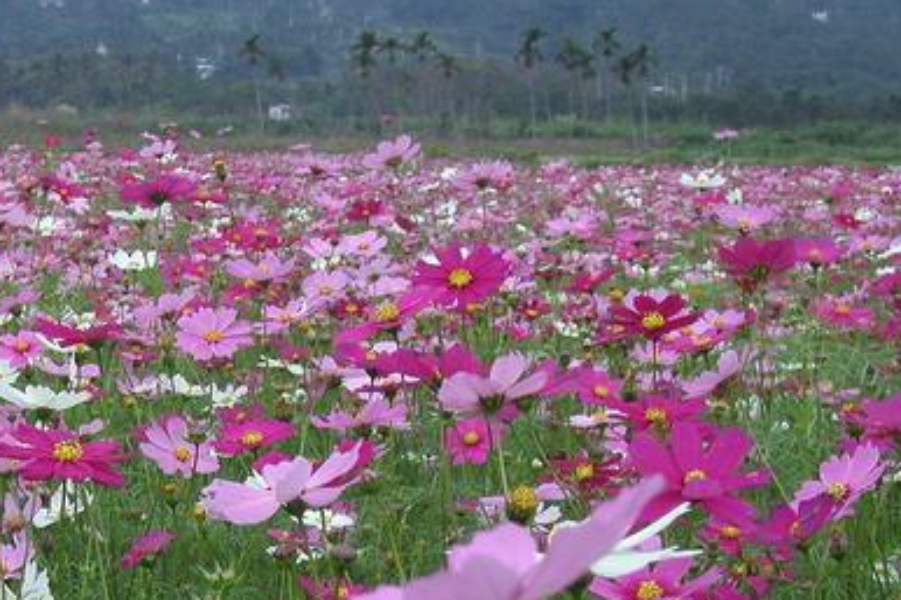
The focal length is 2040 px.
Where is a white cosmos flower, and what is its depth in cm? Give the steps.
Pixel: (636, 554)
Opposite edges: (591, 573), (692, 505)
Span in pixels = sqrt((692 - 591)^2 + (573 - 505)^2) = 122 px
True span: about 3.2 cm
Distance from the camera = focal length * true span / span in pixels = 2040 * 3.2 / 122 = 53.5 cm
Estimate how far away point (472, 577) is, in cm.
49.7
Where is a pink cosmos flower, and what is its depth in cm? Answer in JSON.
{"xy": [477, 582], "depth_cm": 49.8}
